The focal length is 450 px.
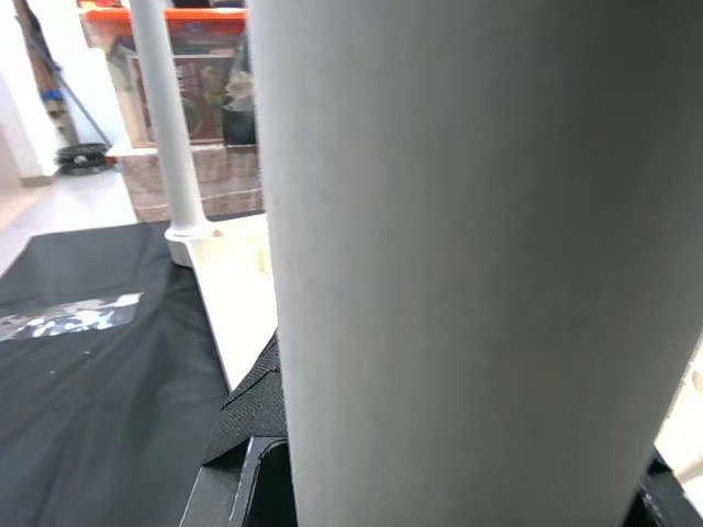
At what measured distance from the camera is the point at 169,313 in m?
0.420

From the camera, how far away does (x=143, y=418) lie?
12.25 inches

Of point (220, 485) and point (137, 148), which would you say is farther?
point (137, 148)

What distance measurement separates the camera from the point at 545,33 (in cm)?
3.7

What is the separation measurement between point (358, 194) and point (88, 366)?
39.6cm

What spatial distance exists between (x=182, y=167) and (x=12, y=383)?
22.1cm

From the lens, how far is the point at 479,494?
0.057 metres

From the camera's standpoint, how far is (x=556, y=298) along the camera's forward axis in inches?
1.77

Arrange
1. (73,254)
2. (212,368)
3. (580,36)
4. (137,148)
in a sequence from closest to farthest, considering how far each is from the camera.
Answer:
1. (580,36)
2. (212,368)
3. (73,254)
4. (137,148)

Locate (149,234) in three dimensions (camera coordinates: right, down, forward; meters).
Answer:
(-0.273, -0.031, 0.583)

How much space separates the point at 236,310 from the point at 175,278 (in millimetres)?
137

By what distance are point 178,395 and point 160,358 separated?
0.050 metres

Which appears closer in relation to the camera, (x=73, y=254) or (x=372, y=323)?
(x=372, y=323)

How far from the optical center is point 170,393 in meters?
0.332

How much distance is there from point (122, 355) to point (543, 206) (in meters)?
0.402

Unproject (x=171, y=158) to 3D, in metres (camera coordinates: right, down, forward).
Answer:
(-0.161, -0.087, 0.386)

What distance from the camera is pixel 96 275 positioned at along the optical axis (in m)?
0.491

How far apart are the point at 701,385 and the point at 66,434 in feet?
1.454

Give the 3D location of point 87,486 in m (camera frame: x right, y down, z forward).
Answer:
(-0.164, 0.141, 0.267)

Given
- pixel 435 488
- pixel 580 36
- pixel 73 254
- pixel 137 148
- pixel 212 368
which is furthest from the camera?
pixel 137 148

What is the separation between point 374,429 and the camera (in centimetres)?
5.5

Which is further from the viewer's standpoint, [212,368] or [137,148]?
[137,148]

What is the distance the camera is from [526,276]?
44 millimetres
